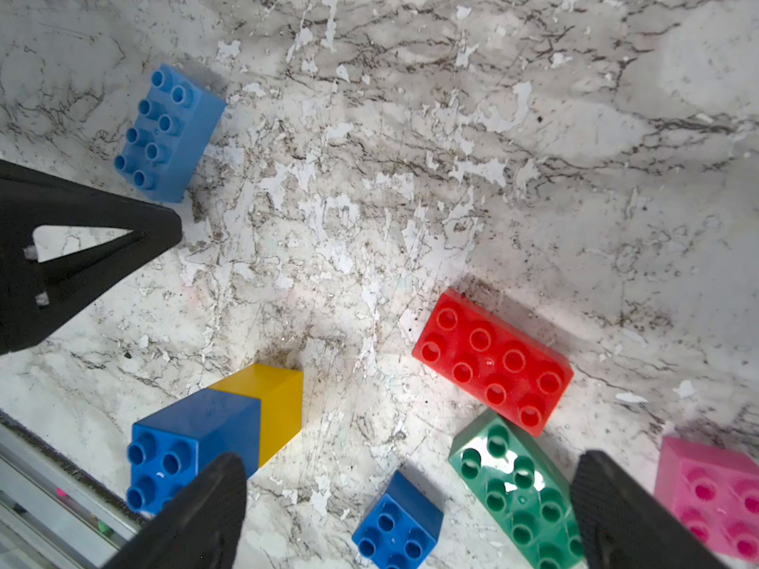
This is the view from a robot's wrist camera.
1. Starting above the stacked blue brick at pixel (193,446), does the gripper need to move right in the image to reach the loose blue brick at pixel (397,526)?
yes
2. If the stacked blue brick at pixel (193,446) were moved across to the opposite side of the gripper, which way would it go in the image, left or right?
right
